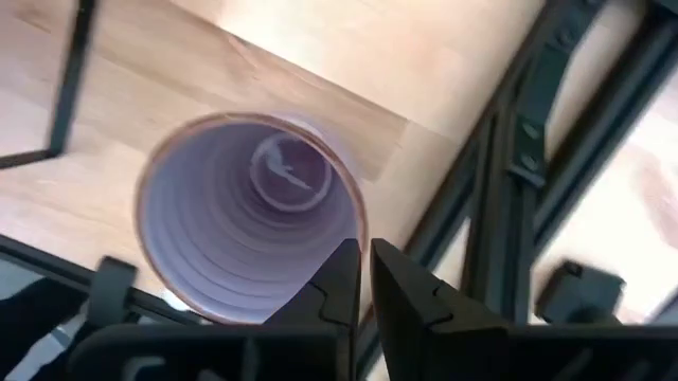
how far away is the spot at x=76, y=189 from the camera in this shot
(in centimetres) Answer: 23.3 cm
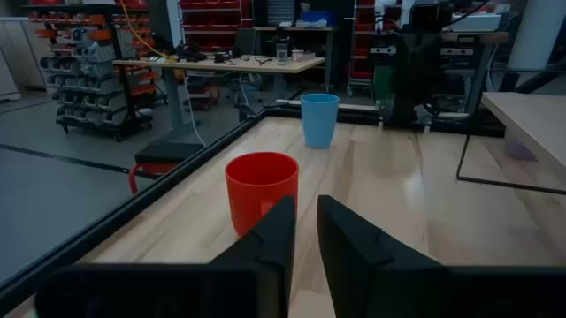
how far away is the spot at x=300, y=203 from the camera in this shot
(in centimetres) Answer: 42.7 cm
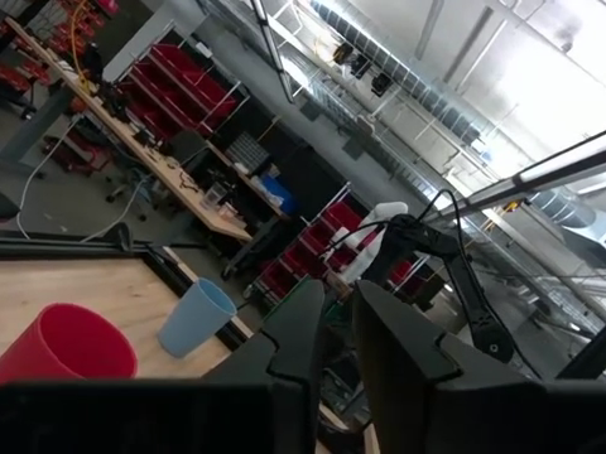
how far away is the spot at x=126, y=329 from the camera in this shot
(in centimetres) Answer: 55.6 cm
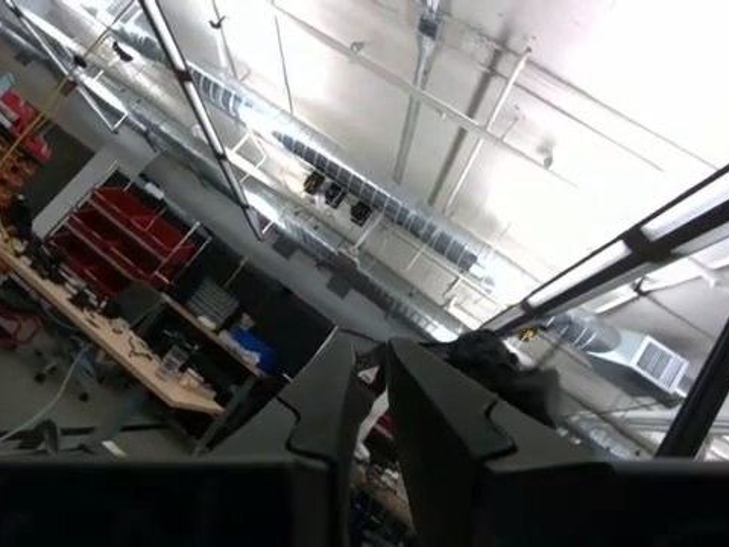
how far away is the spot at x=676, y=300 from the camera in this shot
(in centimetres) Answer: 341.0 cm
